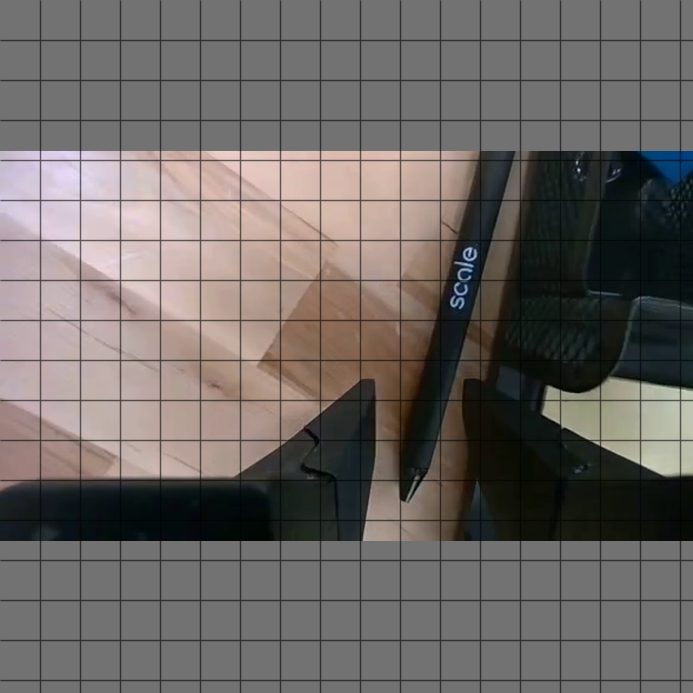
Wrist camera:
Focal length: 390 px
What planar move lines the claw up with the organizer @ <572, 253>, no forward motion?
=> right by 36 mm and up by 39 mm
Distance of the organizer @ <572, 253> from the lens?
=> approx. 97 mm
